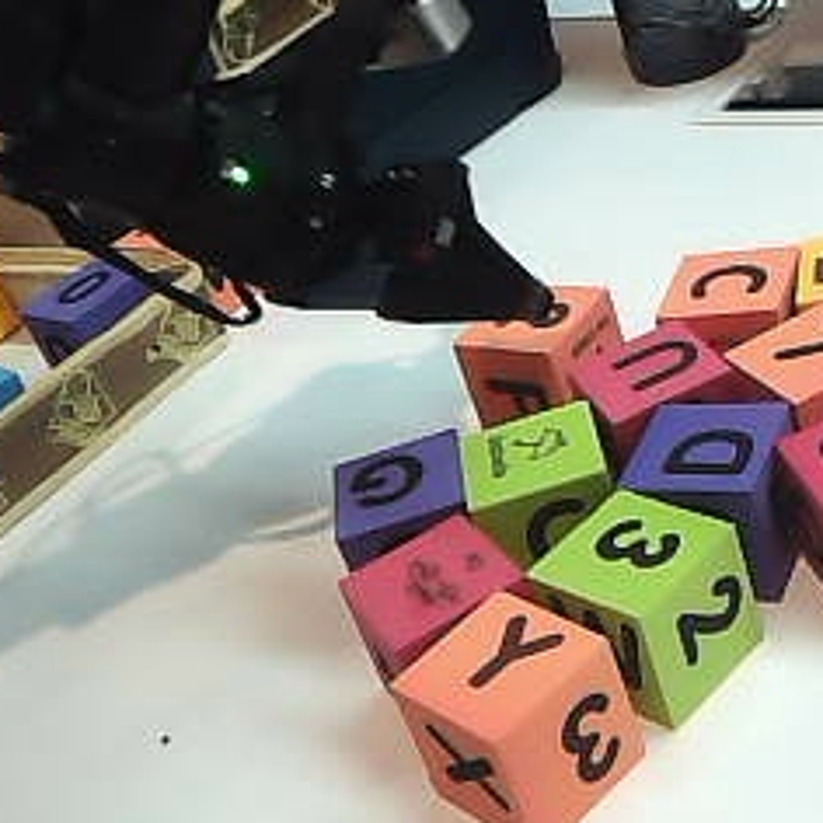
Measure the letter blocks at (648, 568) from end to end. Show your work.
True size ~ 7.0 cm
Edges: (598, 509), (735, 671)
Size in pixels = sqrt((735 - 598)**2 + (671 - 509)**2) = 212 px
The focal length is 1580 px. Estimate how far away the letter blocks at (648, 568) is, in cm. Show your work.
Distance = focal length * true size / size in pixels = 1580 * 7.0 / 212 = 52.2 cm
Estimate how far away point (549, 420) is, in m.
0.593
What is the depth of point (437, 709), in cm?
47.6
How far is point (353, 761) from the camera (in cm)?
54.4
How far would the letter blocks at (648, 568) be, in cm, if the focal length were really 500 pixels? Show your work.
Distance = focal length * true size / size in pixels = 500 * 7.0 / 212 = 16.5 cm
